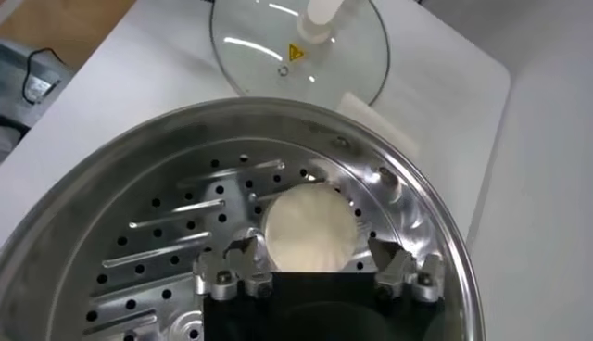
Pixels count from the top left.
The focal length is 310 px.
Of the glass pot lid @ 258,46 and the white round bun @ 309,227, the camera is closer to the white round bun.
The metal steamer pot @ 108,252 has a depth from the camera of 22 cm.
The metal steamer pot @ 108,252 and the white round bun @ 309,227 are 15 cm apart.
